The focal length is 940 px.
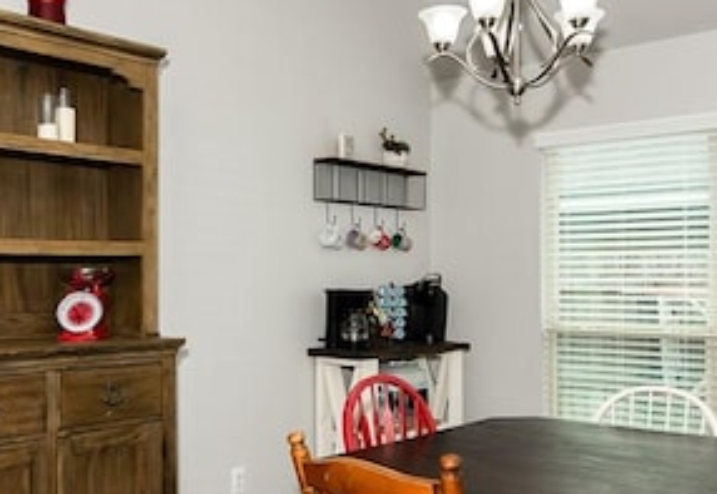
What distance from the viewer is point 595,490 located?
2.15 metres

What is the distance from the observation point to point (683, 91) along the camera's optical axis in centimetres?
430

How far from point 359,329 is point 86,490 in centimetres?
172

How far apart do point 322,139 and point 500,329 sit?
1340mm

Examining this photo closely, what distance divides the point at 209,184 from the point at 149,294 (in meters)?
0.80

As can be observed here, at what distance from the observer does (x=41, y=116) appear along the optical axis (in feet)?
11.0

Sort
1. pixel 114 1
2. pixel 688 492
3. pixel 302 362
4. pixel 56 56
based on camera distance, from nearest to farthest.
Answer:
1. pixel 688 492
2. pixel 56 56
3. pixel 114 1
4. pixel 302 362

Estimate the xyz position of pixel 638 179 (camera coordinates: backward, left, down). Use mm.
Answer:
(-4454, -1307, -306)

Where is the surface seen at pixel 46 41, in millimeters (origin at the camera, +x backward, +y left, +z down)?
(-3007, 950, -616)

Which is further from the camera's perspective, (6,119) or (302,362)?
(302,362)

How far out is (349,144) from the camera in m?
4.48

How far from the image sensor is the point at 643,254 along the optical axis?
4.43m

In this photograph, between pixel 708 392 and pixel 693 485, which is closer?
pixel 693 485

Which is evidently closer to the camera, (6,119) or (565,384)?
(6,119)

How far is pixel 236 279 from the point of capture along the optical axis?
13.2 feet

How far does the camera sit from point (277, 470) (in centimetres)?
416

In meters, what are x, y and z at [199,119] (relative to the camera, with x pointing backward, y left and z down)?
(-3.91, 0.64, -0.50)

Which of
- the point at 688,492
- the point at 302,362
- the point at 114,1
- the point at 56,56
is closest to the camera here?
the point at 688,492

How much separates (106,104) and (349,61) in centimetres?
148

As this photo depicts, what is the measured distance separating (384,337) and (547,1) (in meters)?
1.69

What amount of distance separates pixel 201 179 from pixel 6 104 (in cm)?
84

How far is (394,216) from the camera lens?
4.90 m

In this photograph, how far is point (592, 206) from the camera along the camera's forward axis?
4.60m
